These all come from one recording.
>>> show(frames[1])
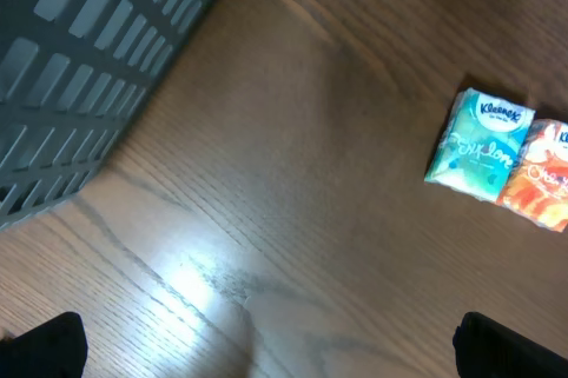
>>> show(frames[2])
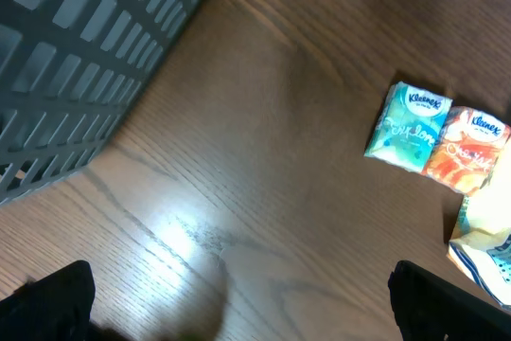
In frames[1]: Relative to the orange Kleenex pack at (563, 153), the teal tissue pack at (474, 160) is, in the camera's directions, 64 mm left, 5 mm down and 5 mm forward.
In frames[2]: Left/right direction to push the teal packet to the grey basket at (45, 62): left.
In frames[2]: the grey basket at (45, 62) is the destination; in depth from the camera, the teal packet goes closer
